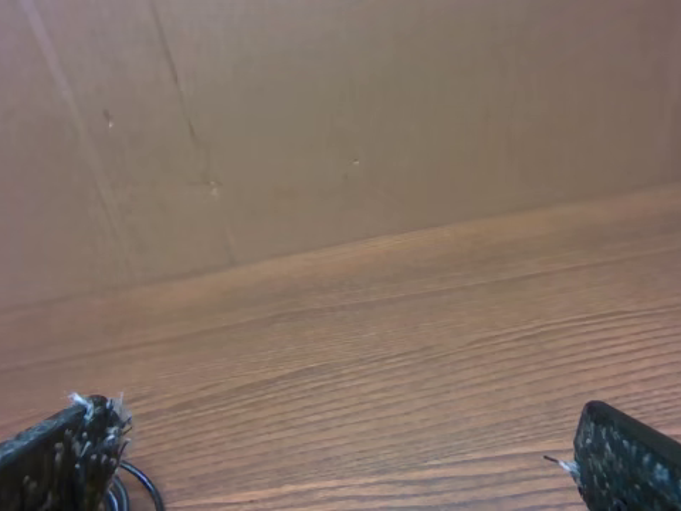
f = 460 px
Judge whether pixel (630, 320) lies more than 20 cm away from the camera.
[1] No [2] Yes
2
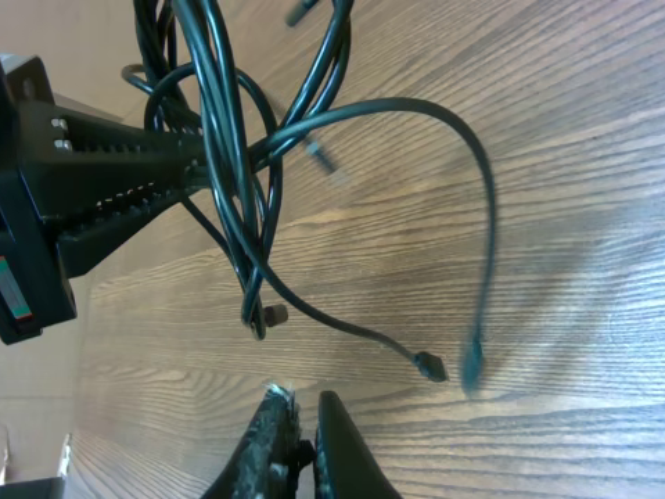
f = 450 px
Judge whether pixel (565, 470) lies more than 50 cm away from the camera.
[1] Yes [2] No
2
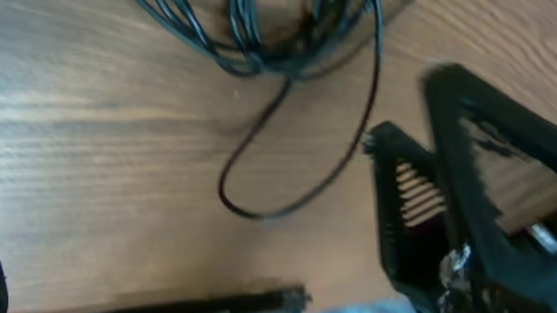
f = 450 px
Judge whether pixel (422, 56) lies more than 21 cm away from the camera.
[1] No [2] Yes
2
